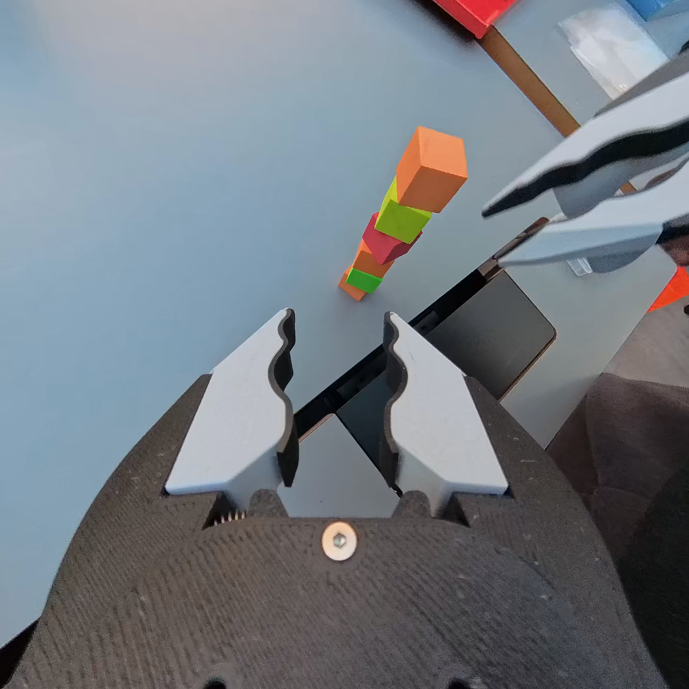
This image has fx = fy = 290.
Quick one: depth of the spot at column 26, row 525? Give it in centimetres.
17.8 cm
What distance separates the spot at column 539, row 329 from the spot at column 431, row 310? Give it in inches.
4.9 in
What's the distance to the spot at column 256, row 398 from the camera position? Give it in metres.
0.084 m
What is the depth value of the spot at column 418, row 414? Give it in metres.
0.080 m
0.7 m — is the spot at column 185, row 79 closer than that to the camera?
Yep
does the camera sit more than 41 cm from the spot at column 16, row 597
Nope
